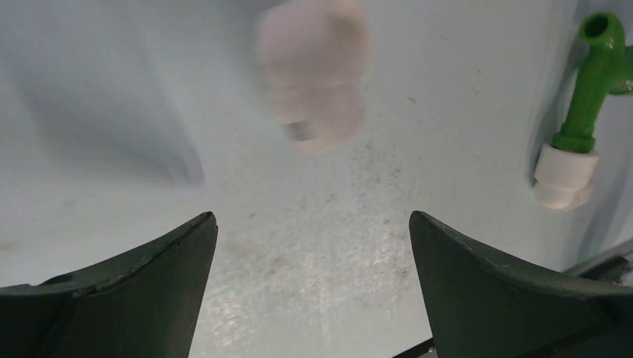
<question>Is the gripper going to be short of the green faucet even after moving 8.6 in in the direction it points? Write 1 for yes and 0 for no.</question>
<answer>0</answer>
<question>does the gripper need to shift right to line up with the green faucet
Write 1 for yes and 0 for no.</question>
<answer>1</answer>
